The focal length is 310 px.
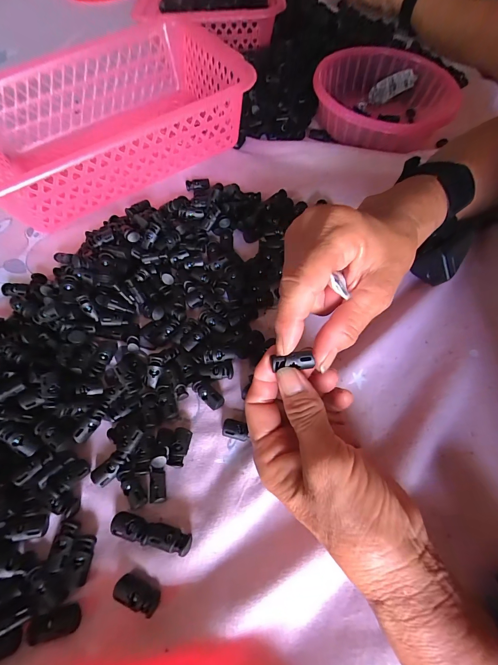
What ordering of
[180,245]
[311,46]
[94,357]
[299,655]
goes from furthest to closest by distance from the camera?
[311,46] > [180,245] > [94,357] > [299,655]

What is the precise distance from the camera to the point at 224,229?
1.088 ft

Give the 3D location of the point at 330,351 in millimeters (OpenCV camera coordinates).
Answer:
(51, 12, 197)

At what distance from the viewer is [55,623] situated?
0.616ft

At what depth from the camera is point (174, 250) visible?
31.5 centimetres

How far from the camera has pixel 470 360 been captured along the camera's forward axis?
0.26m

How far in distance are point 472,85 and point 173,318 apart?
1.744ft

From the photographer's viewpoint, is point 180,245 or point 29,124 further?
point 29,124

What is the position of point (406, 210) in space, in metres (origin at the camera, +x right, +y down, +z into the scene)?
(0.112, -0.086, 0.223)

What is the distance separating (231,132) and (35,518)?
401 millimetres

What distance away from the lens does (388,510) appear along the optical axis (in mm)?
159

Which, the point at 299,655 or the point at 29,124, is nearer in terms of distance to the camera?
the point at 299,655

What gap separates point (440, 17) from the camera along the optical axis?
1.561 ft

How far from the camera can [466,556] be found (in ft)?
0.65

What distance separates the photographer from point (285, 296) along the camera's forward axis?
0.597ft

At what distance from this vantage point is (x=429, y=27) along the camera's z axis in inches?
19.02

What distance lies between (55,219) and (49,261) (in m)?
0.05

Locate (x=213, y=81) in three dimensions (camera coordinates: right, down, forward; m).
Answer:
(-0.043, -0.302, 0.378)

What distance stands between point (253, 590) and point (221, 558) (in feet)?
0.09

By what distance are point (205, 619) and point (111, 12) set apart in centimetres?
98.1

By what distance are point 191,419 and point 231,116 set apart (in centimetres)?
31.5

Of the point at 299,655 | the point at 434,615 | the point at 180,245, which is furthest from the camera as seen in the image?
the point at 180,245

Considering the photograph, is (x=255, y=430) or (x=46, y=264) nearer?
(x=255, y=430)
